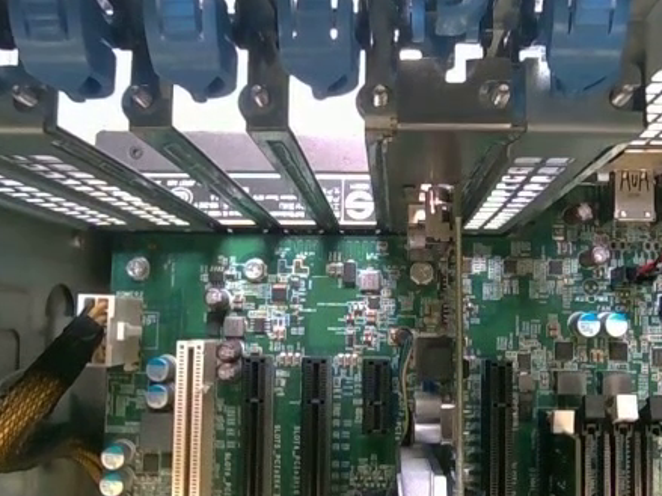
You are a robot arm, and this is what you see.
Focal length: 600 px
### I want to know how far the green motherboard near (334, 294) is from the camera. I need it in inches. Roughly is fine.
approximately 8 in

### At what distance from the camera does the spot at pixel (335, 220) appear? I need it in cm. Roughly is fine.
approximately 20 cm

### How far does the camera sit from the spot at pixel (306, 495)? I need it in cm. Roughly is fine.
approximately 20 cm

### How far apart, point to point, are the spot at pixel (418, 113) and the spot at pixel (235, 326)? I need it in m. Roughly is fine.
approximately 0.13 m

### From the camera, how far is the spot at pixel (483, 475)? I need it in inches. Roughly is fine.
approximately 8 in

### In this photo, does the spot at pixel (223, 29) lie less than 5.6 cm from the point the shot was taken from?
no

